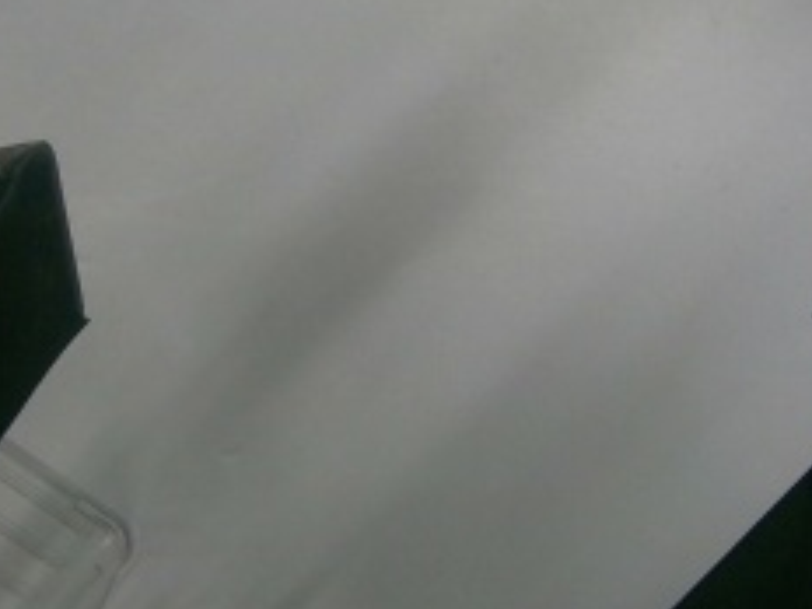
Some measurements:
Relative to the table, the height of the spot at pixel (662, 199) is 0.0 centimeters.
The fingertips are 6.6 centimeters off the table.
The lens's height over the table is 17.2 centimeters.
